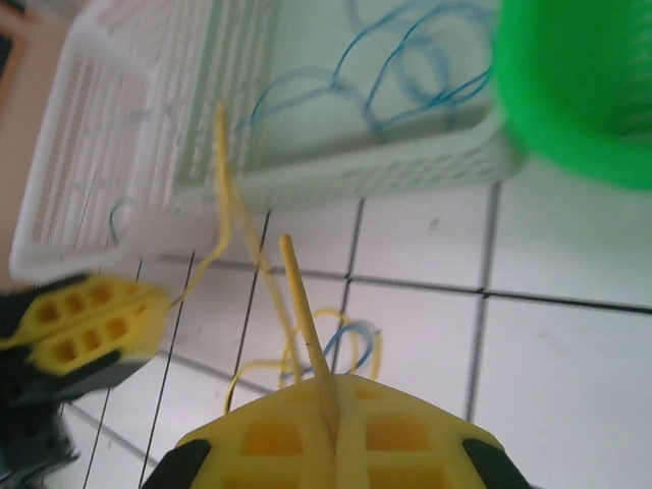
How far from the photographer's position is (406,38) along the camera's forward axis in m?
0.324

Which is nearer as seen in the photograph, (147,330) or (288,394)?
(288,394)

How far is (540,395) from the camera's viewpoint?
21.7cm

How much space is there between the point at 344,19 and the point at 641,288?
1.055ft

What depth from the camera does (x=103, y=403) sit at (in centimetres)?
45.9

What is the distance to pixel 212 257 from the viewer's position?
1.297ft

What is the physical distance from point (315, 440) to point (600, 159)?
142 millimetres

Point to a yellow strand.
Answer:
[305,316]

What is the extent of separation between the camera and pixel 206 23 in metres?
0.361

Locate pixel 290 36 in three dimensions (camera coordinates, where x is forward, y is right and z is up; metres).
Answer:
(0.411, -0.036, 0.218)

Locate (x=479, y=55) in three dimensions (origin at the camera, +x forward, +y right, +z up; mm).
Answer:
(282, 109, 137)

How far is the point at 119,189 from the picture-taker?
54.1 centimetres

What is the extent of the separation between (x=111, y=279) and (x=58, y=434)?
0.265 ft

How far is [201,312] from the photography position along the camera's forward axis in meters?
0.397

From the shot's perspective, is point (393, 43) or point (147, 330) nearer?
point (147, 330)

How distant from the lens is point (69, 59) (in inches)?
20.29

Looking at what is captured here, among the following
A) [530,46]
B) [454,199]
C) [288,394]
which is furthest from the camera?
[454,199]

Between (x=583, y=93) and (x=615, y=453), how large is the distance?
0.603ft
